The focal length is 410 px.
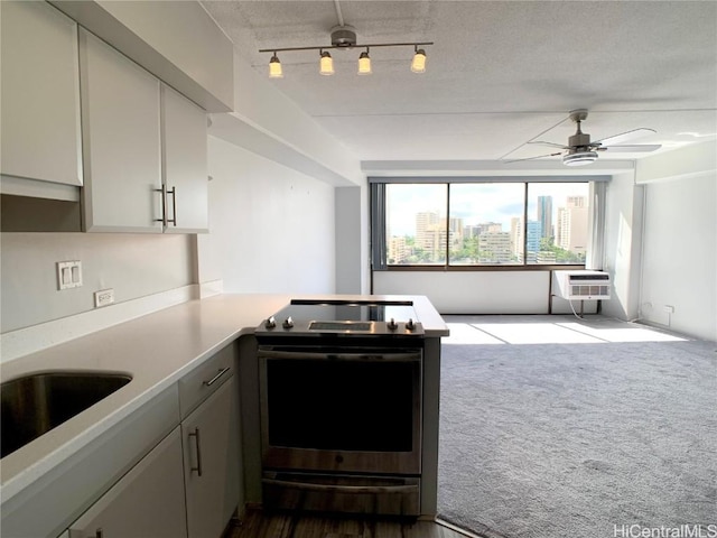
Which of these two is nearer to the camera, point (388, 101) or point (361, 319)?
point (361, 319)

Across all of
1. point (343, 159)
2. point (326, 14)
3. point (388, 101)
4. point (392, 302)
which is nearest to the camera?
point (326, 14)

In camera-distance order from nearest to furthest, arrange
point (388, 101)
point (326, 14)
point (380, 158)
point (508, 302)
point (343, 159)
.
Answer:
point (326, 14), point (388, 101), point (343, 159), point (380, 158), point (508, 302)

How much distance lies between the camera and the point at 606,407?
10.4 feet

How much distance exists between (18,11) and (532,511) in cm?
273

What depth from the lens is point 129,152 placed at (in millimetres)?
1471

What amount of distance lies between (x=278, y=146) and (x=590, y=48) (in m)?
2.04

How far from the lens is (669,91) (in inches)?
114

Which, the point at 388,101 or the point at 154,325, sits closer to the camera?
the point at 154,325

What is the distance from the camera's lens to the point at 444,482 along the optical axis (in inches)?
89.0

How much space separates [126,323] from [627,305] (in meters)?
6.57

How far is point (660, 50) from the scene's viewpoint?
7.31 feet

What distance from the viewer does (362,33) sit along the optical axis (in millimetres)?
2025

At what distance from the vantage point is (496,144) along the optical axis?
4609 mm

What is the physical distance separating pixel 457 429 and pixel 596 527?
103 centimetres

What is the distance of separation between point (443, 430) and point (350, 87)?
246 centimetres

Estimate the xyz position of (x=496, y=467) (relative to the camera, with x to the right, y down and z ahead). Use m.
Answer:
(0.82, 1.17, 2.39)

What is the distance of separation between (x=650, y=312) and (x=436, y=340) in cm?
550

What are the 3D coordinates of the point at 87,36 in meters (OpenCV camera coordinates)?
(-0.86, -0.74, 1.28)

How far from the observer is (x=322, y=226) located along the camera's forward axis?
17.2ft

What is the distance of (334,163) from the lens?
431 cm

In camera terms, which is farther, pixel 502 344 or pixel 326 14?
pixel 502 344

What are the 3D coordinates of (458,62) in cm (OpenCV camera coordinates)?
(58, -121, 236)
